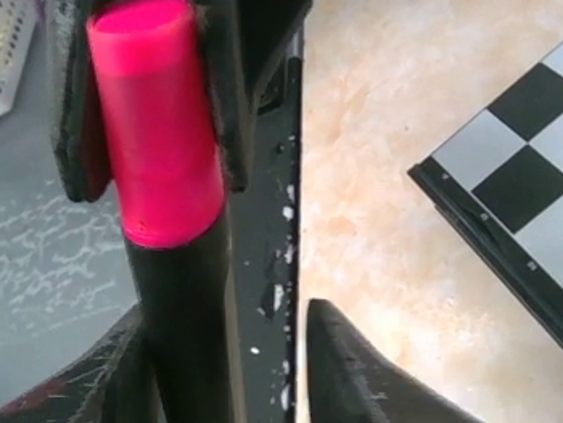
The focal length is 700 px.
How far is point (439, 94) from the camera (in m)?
0.433
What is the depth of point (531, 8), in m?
0.423
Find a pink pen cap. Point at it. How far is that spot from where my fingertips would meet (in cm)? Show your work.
Where the fingertips would meet: at (235, 314), depth ≈ 14.9 cm
Pink pen cap: at (142, 32), depth ≈ 9.0 cm
Forward = object depth − fingertip depth = 9.0 − 14.9 = -5.9 cm
Right of the fingertips ≈ -1.0 cm
Down from the fingertips ≈ -4.4 cm
Total distance = √(forward² + right² + down²) = √((-5.9)² + (-1.0)² + (-4.4)²) = 7.4 cm
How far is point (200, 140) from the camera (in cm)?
9.9
